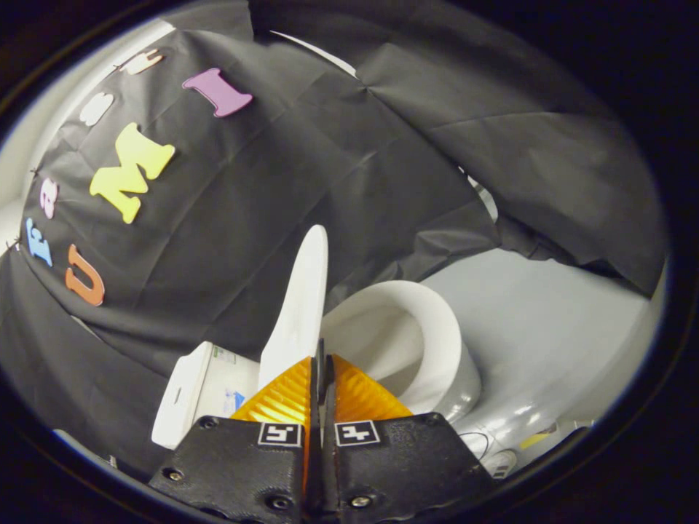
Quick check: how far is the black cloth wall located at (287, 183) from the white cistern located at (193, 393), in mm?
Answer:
roughly 844 millimeters
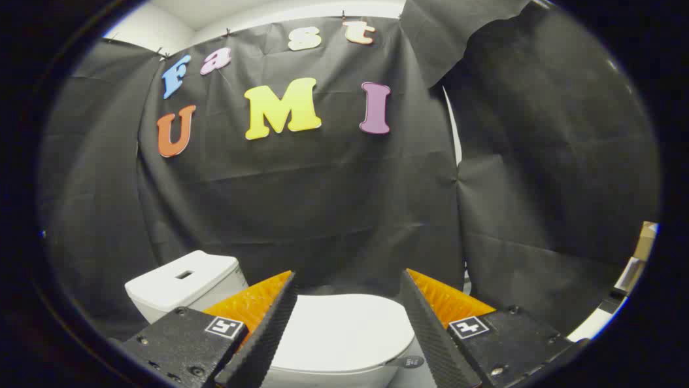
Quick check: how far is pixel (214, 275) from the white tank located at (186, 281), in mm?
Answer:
roughly 89 millimeters
